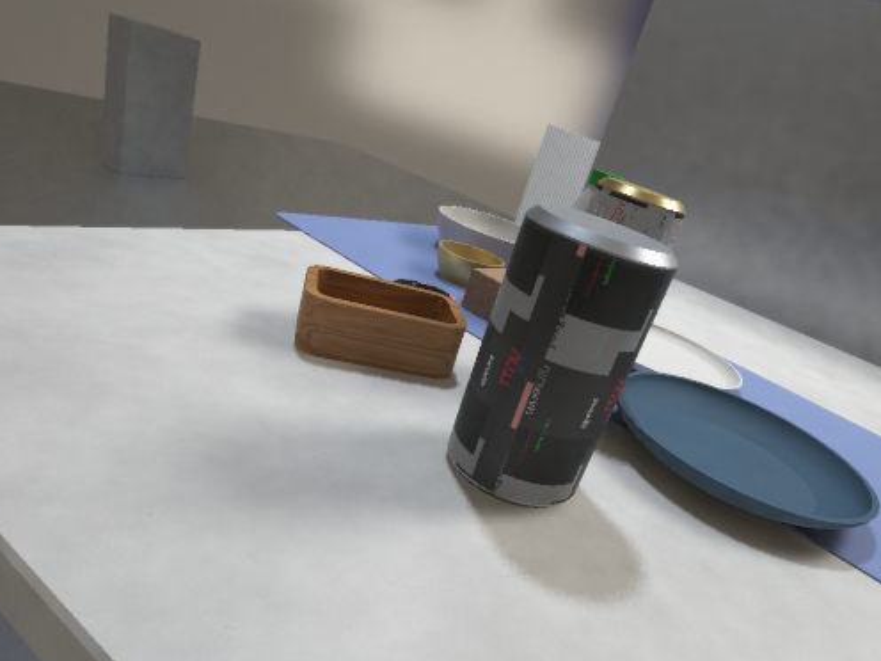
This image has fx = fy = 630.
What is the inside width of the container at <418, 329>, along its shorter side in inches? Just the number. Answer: 1.9
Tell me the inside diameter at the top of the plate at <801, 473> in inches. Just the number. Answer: 6.1
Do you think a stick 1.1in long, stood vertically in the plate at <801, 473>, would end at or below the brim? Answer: no
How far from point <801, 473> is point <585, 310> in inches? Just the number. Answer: 10.0
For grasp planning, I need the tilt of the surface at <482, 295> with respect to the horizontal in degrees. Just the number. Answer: 90
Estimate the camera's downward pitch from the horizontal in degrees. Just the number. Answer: 20
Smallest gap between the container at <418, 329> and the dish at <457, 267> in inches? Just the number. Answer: 5.5
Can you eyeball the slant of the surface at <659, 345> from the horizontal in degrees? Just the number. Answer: 2
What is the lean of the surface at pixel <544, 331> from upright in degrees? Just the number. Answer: 0
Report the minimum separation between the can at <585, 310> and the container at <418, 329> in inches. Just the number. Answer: 2.3
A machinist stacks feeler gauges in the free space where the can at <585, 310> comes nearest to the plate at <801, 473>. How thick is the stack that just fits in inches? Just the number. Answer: 1.9
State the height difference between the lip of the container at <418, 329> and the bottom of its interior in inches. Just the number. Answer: 1.1
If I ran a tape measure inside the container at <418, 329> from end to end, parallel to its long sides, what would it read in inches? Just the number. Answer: 3.2
